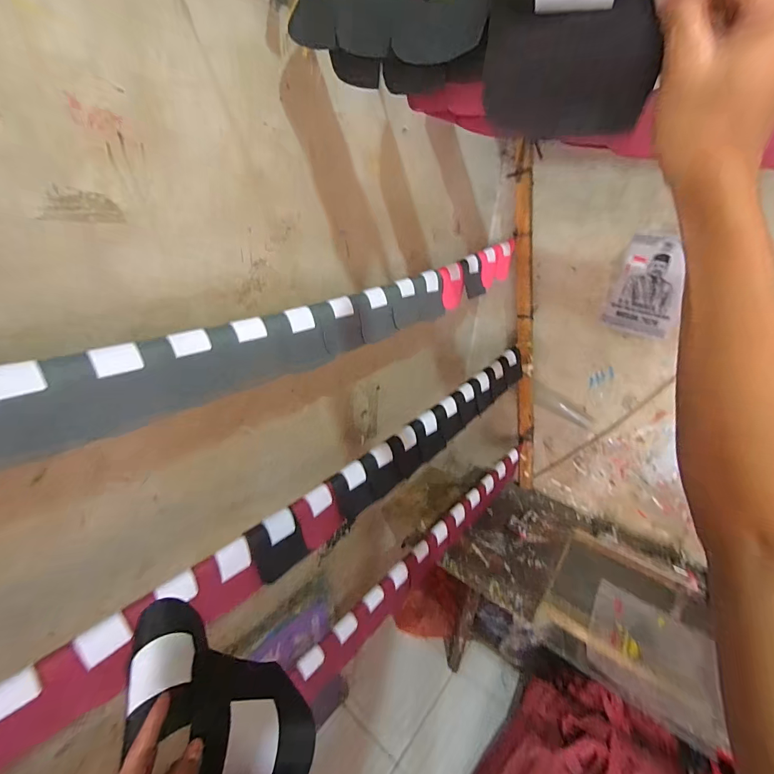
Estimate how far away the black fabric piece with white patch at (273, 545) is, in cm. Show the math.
Edges: (262, 521), (286, 573)
Actual size ≈ 10.6 cm
Size in pixels = sqrt((286 - 262)^2 + (573 - 521)^2) = 57 px
Focal length ≈ 360 px
Distance = focal length * actual size / size in pixels = 360 * 10.6 / 57 = 66.9 cm
